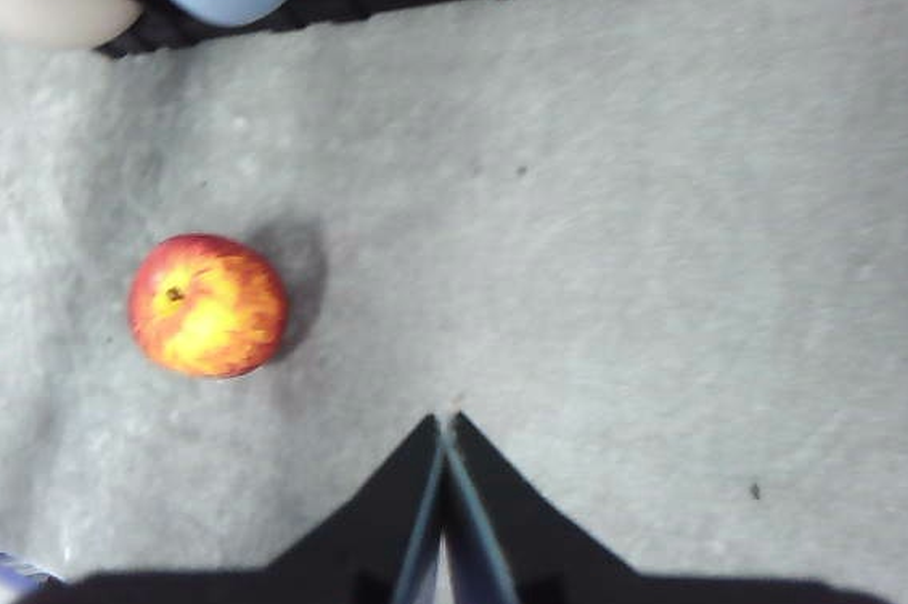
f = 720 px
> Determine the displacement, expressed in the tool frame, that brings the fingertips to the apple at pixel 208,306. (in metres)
left 0.11 m; down 0.06 m; forward 0.20 m
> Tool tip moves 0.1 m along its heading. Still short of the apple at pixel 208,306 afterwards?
yes
